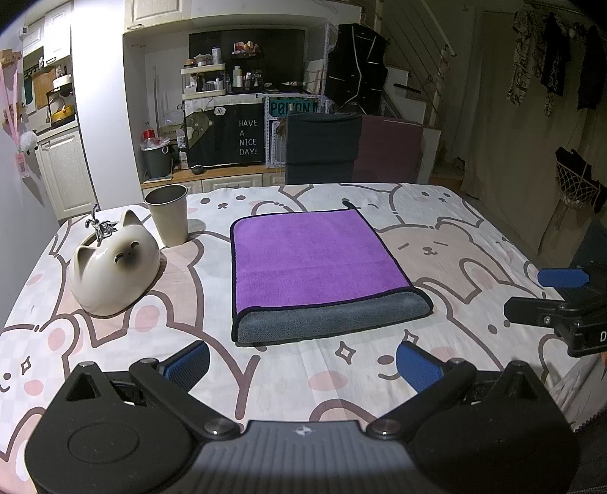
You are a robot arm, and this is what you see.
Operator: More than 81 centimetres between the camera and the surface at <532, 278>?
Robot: no
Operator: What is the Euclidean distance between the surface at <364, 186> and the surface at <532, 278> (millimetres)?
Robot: 521
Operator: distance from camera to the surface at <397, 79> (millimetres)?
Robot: 1752
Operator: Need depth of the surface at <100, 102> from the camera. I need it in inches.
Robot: 53
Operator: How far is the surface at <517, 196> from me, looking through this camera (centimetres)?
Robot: 207
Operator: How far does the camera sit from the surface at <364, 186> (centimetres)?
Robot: 77
